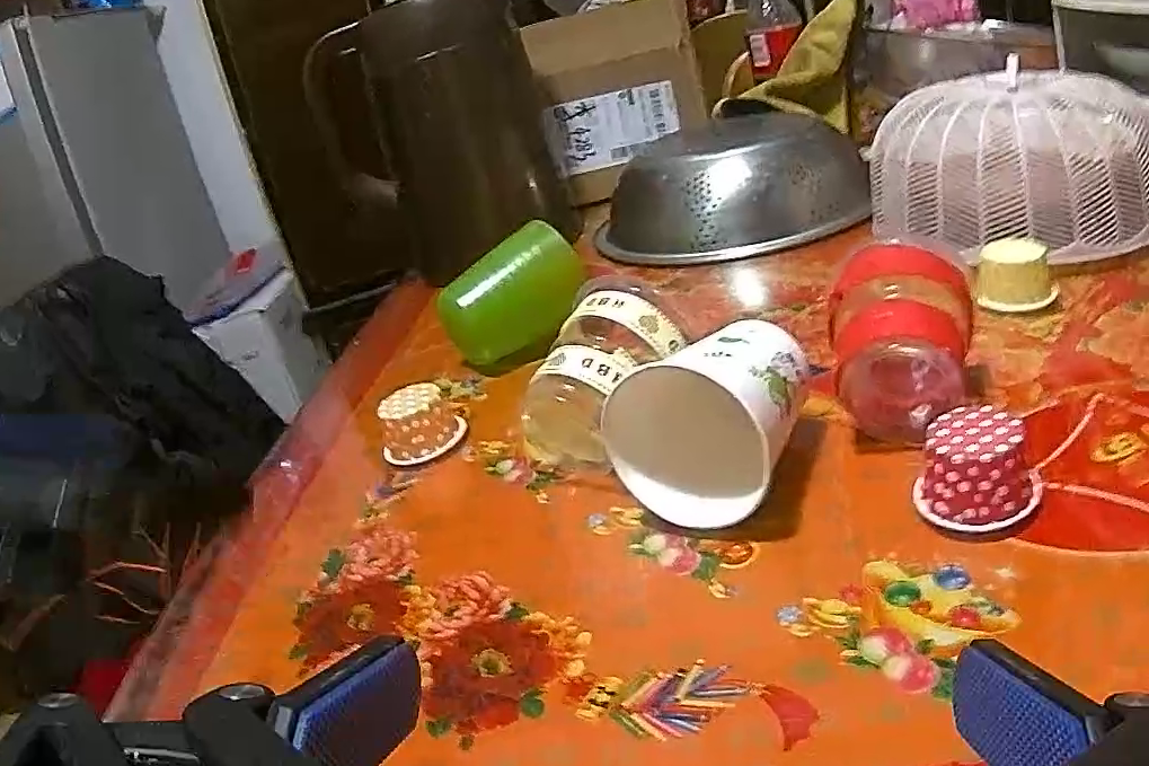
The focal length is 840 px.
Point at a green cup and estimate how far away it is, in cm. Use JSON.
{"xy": [509, 292], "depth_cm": 50.8}
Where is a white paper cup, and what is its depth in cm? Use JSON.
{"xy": [705, 419], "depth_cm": 32.0}
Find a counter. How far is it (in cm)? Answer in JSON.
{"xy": [1094, 595], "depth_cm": 26.6}
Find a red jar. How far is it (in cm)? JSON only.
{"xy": [898, 339], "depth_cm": 33.5}
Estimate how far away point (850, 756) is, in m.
0.239
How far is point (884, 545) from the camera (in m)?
0.316
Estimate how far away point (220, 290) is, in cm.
137.0
